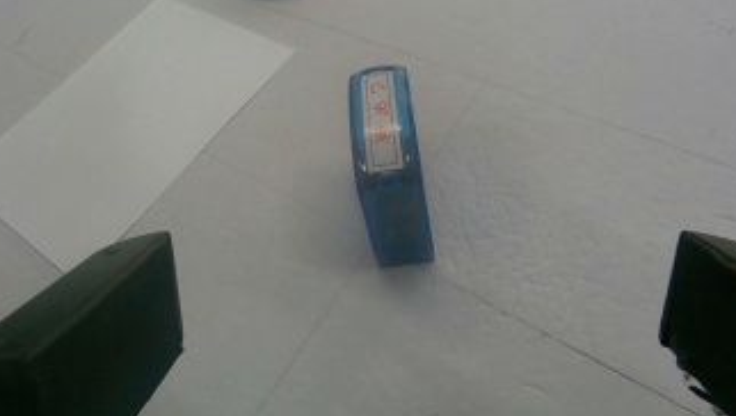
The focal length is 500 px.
[request] How far does the camera sit from the surface at (337, 115)? I need it in inches. Format: JSON
[reply] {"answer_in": 9.0}
[request] Estimate how far from the lens the surface at (387, 21) is. I need it in inches. Format: JSON
[reply] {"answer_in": 9.9}
[request] Tell me: the surface at (593, 53) or the surface at (410, 371), which is nearer the camera? Format: JSON
[reply] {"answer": "surface at (410, 371)"}
[request] I'd like to know the distance between the surface at (593, 53) and the surface at (590, 104). I need it in inches. Format: JSON
[reply] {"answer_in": 1.1}
[request] Estimate how far from the lens the surface at (718, 56) is. I need it in inches. Format: JSON
[reply] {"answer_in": 8.2}
